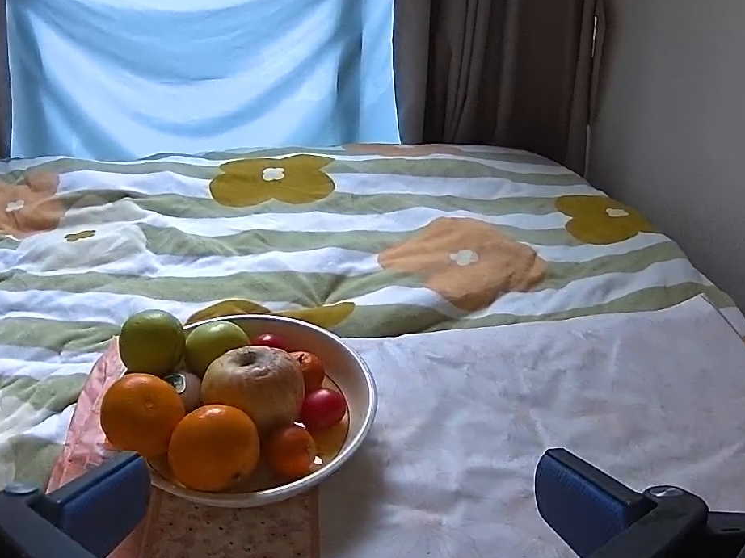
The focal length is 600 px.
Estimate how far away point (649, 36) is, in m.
1.219
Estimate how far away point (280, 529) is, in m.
0.380
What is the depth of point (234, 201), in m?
1.198
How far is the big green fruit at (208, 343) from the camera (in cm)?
48.2
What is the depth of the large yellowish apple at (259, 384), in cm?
42.2
